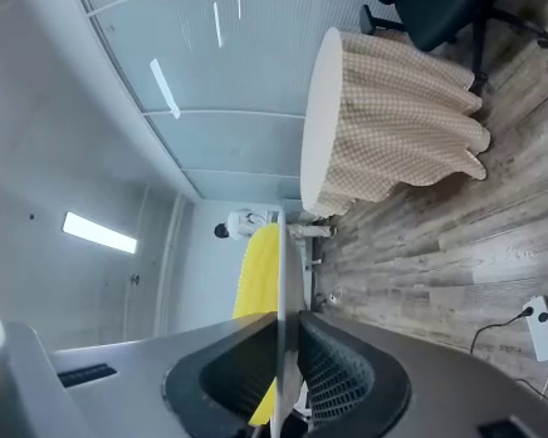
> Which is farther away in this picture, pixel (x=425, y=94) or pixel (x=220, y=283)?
pixel (x=220, y=283)
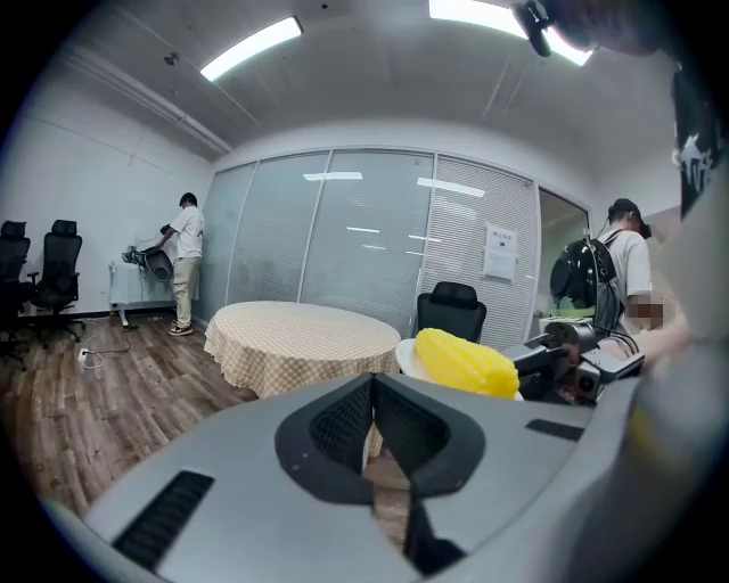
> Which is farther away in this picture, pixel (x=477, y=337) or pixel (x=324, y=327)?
pixel (x=477, y=337)
